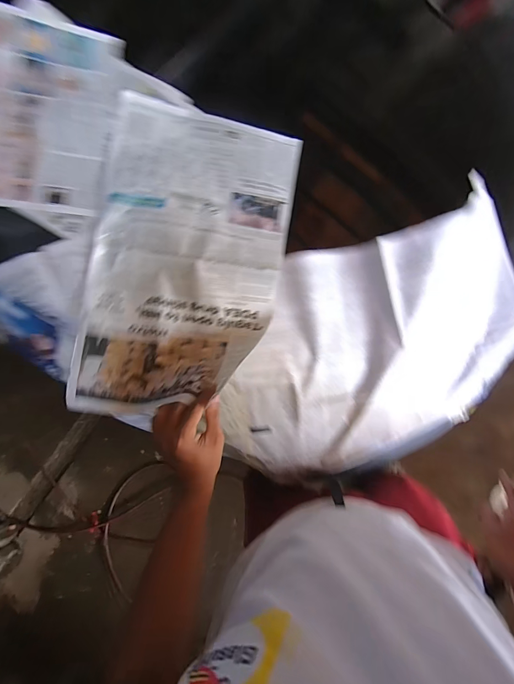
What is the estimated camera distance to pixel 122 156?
1.784 ft

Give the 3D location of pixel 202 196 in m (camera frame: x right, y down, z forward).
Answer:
(-0.093, -0.246, 0.545)

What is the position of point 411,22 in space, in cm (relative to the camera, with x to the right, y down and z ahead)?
(68.4, -142.0, 142.8)

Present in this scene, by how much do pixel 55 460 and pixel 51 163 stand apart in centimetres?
130.1

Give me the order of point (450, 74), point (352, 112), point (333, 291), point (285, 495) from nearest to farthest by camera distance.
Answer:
point (333, 291), point (285, 495), point (450, 74), point (352, 112)

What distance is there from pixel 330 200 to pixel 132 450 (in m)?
1.958

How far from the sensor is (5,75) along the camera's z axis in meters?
0.524

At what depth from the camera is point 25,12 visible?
0.518 metres

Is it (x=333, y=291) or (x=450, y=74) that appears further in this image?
(x=450, y=74)

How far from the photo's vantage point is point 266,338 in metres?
0.574

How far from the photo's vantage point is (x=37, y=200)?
0.539 m

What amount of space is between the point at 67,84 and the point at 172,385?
53.6 cm

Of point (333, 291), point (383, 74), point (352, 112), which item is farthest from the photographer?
point (352, 112)

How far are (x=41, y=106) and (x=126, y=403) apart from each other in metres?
0.508

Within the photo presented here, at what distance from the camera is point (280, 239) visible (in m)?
0.543

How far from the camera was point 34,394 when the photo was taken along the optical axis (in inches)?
57.25

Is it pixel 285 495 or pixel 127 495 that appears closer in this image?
pixel 285 495

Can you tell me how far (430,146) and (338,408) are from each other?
5.437ft

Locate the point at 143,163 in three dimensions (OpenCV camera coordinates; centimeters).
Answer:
(-19.2, -30.2, 54.4)

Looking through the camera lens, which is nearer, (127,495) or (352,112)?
(127,495)

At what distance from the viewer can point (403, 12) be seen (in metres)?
1.427

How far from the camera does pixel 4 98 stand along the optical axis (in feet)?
1.695

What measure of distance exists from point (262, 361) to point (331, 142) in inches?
78.02
